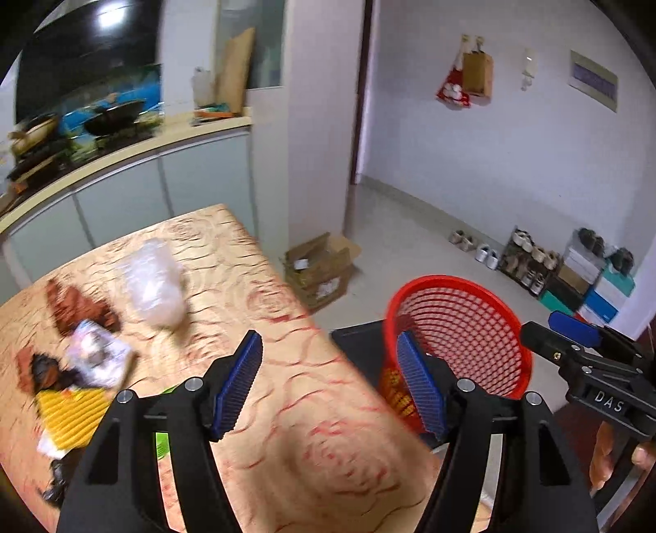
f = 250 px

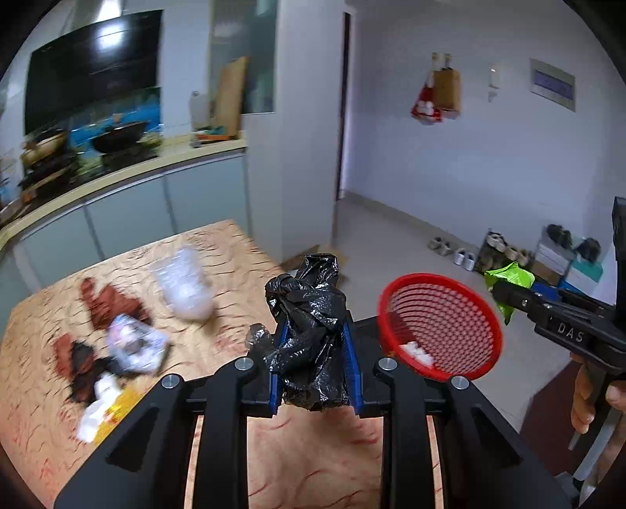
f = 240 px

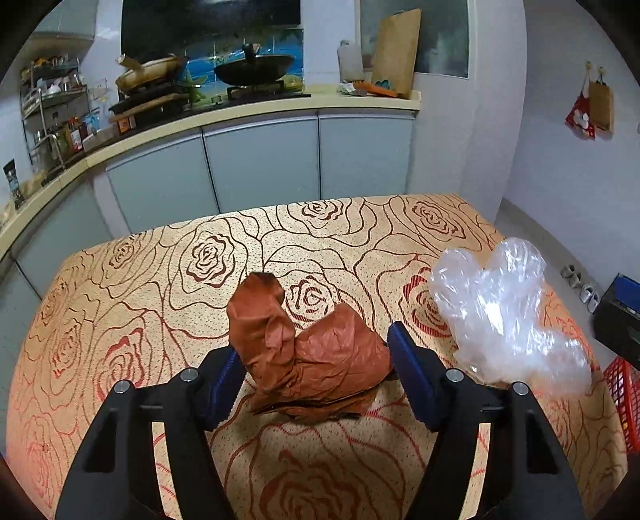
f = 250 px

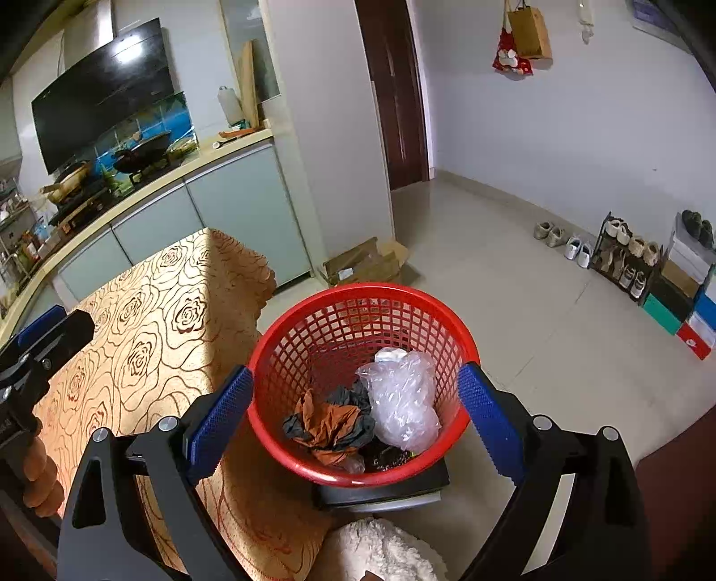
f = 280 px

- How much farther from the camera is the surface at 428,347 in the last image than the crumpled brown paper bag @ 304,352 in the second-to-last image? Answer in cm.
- 20.1 centimeters
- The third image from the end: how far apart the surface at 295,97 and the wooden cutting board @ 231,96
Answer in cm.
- 36.4 centimeters
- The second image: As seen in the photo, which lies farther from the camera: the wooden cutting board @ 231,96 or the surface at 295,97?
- the wooden cutting board @ 231,96
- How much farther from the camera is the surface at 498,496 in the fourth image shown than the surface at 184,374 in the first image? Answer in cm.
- 36.0 centimeters
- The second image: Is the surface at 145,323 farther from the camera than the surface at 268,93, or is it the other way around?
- the surface at 268,93
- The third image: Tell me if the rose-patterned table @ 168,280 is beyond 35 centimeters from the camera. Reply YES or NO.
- NO
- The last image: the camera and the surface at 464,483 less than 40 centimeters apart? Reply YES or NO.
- NO
